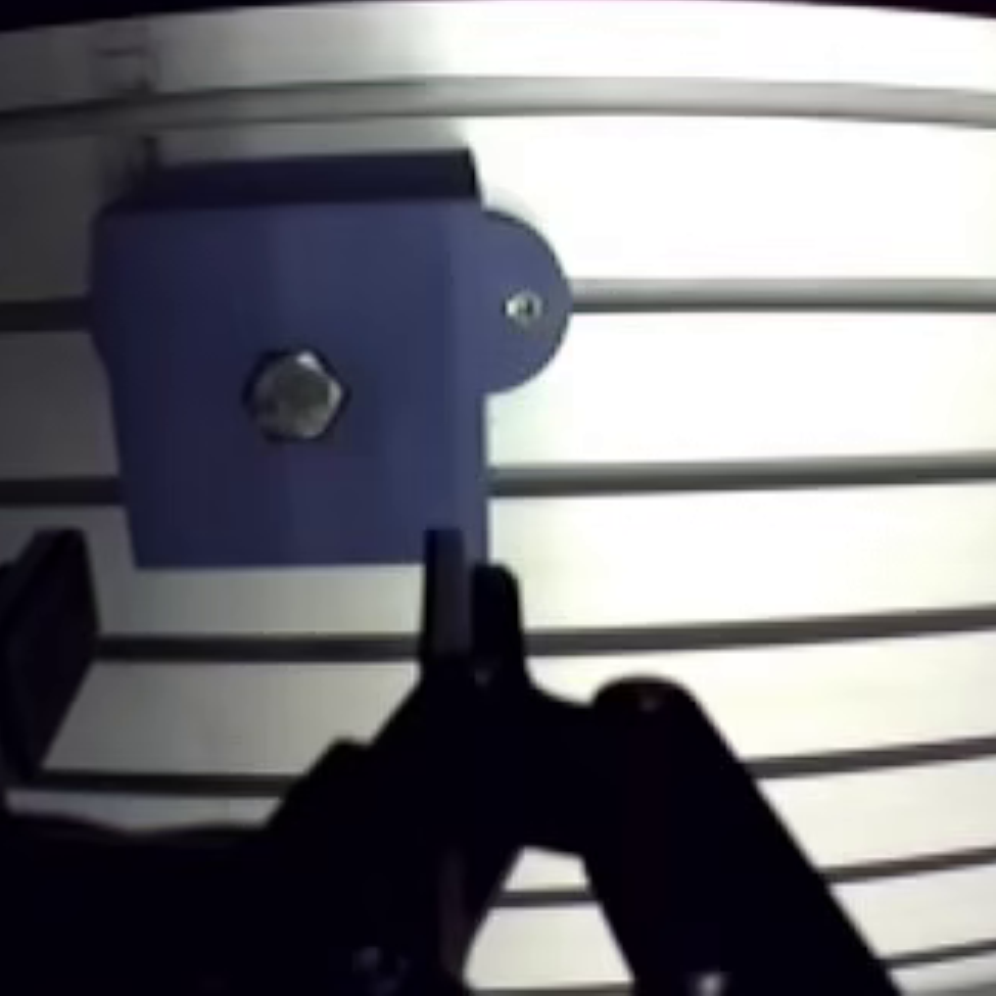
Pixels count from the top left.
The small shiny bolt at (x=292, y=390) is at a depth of 22.1 cm.
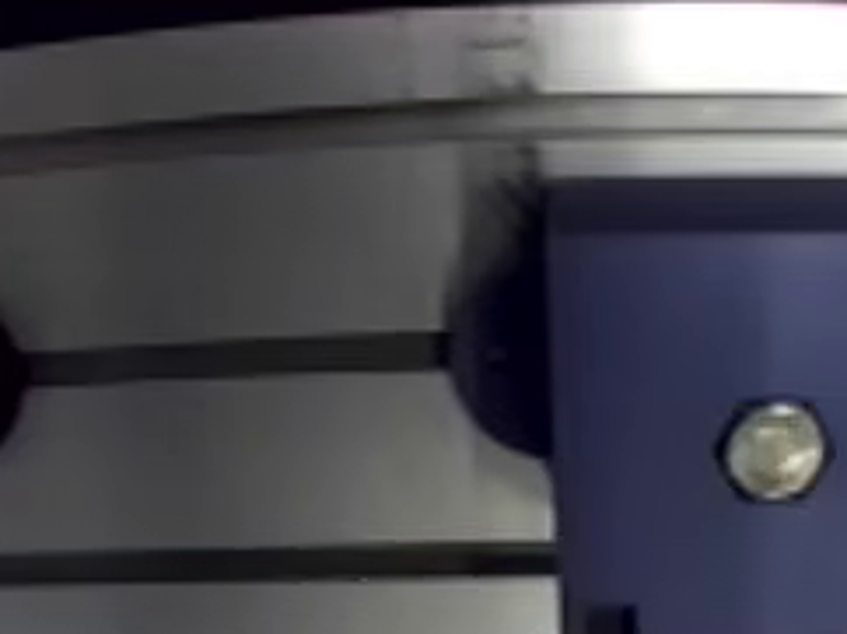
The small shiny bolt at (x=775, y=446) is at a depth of 22.4 cm.
